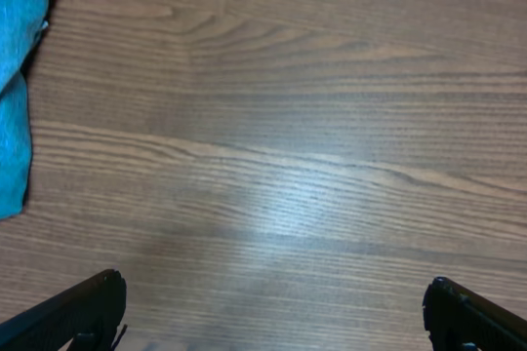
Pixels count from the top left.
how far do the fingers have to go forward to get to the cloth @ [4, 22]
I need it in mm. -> about 185 mm
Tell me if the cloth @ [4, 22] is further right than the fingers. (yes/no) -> no
